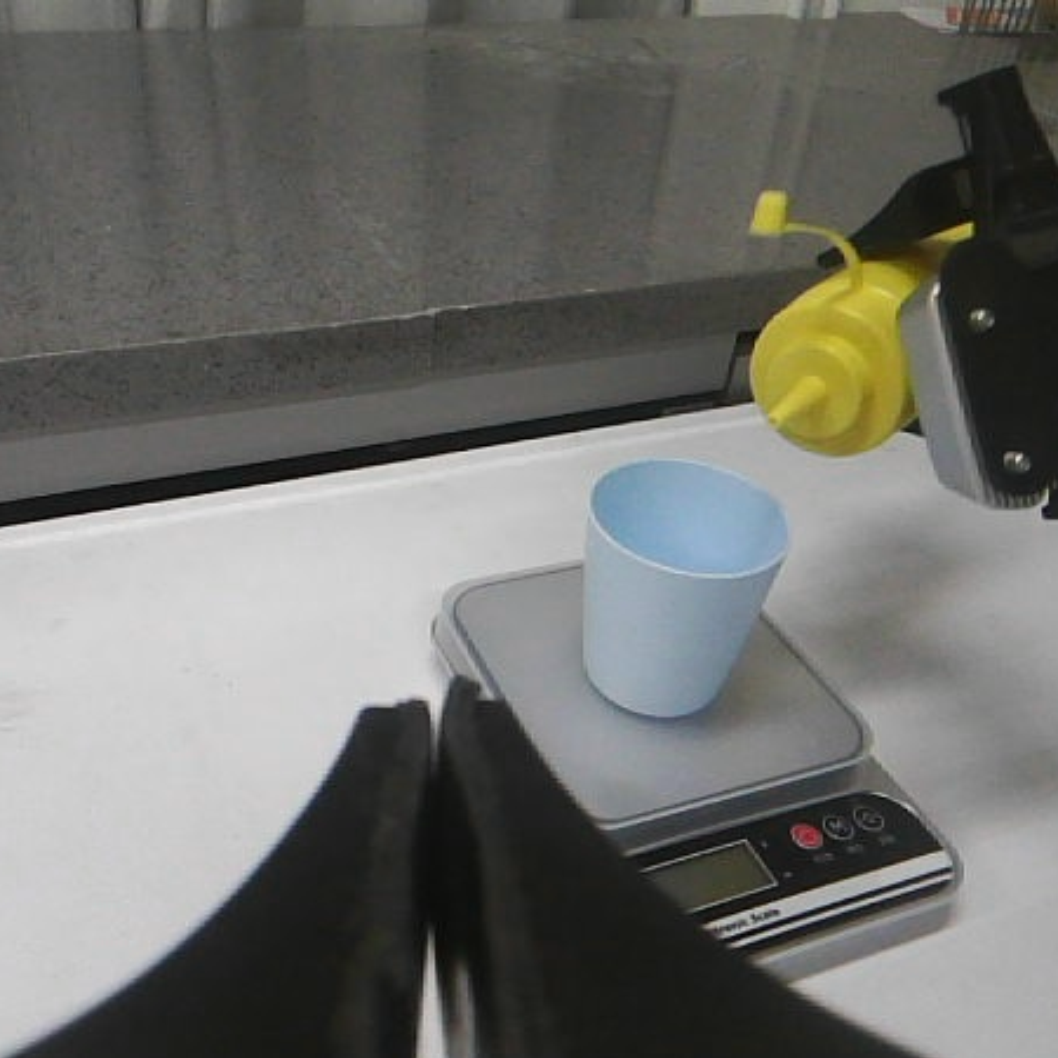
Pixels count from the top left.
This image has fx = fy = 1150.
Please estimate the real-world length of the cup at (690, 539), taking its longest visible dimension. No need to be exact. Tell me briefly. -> At full length, the cup at (690, 539) measures close to 0.10m.
